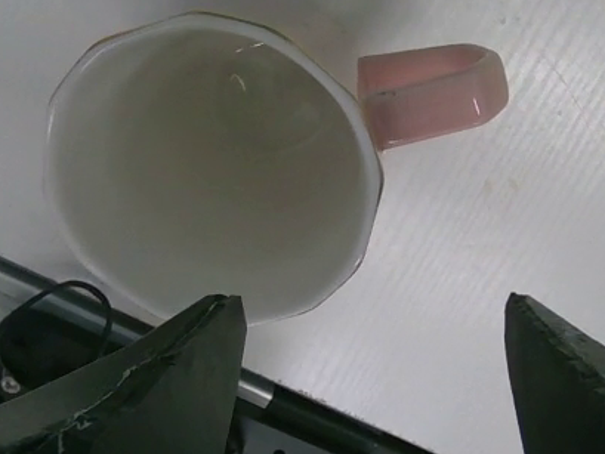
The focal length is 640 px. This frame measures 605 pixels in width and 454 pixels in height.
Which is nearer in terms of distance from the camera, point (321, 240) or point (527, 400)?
point (527, 400)

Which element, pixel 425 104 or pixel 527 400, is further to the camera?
pixel 425 104

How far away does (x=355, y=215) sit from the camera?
0.551 feet

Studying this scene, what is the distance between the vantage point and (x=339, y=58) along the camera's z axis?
257mm

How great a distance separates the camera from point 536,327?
0.380 ft

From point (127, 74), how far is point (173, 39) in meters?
0.016

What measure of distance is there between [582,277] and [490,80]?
0.155m

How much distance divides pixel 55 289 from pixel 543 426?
0.264 m

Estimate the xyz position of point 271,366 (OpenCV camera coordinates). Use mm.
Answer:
(-15, 69, 324)

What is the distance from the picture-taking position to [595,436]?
0.272 feet

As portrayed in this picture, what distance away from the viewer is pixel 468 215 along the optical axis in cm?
27.7

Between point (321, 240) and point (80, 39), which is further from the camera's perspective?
point (80, 39)

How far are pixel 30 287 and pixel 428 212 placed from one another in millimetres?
193

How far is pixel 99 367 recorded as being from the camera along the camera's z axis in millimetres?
102

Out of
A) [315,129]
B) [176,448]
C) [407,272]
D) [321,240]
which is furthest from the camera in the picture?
[407,272]

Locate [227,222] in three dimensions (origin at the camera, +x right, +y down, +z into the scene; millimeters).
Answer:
(-23, -1, 207)

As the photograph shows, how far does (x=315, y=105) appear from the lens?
0.847 ft

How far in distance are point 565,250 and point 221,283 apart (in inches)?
6.68

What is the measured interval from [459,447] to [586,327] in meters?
0.094

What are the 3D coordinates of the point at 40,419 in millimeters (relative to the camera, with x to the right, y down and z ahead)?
(-31, 23, 80)

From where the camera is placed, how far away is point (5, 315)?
32.9 cm

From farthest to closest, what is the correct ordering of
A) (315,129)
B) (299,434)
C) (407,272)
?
(299,434) > (407,272) > (315,129)

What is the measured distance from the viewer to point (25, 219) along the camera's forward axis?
30.9cm
